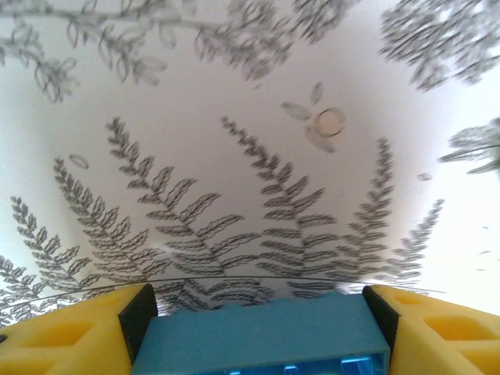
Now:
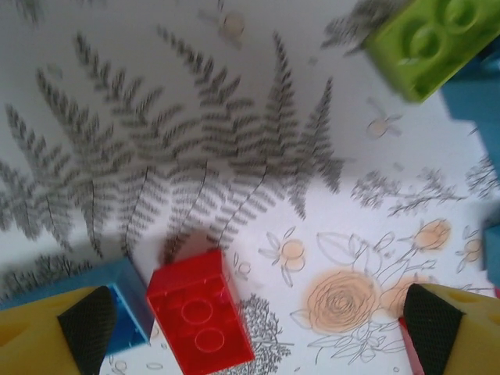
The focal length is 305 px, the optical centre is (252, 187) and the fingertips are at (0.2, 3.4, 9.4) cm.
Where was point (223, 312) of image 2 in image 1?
out of view
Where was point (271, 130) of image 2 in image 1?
[349, 252]
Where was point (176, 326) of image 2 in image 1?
out of view
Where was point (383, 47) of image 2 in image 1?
out of view
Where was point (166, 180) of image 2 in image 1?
[206, 295]
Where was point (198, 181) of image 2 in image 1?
[245, 300]
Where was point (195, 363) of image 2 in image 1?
out of view
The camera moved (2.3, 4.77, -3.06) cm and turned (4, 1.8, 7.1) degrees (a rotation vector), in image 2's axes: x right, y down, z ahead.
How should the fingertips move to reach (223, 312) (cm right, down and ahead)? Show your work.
Same point in image 1: out of view, so can't triangulate
Depth: about 13.1 cm
Right of the camera = (x - centre x) * depth / focal length = (223 - 252) * 13.1 / 305 = -1.2 cm
Down from the camera = (y - centre y) * depth / focal length = (312 - 187) * 13.1 / 305 = 5.4 cm
From the fingertips = (right, down, depth) - fingertips = (-1.2, 5.4, 13.1) - (0.2, 3.4, 9.4) = (-1.4, 2.0, 3.7) cm
If I closed now, would that point be between the fingertips? no
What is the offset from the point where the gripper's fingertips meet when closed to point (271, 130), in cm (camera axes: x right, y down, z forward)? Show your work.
Same point in image 1: (349, 252)
Lens distortion: small
Without the rotation = (349, 252) rotated by (-4, -1.8, -7.1) degrees = (349, 262)
Disparity in y = 262 - 130 = 132 px
Pixels from centre = 262 - 187 = 75 px
Depth = (focal length * move down - pixels from centre * move ahead) / disparity = (305 * 4.77 - 75 * (-3.06)) / 132 = (1454.85 - (-229.5)) / 132 = 1684.35 / 132 = 12.8 cm
Right of the camera = (x - centre x) * depth / focal length = (271 - 252) * 12.8 / 305 = 0.8 cm
Down from the camera = (y - centre y) * depth / focal length = (130 - 187) * 12.8 / 305 = -2.4 cm
From the fingertips = (right, down, depth) - fingertips = (0.8, -2.4, 12.8) - (0.2, 3.4, 9.4) = (0.6, -5.8, 3.4) cm
If I closed now, would that point be between the fingertips? no
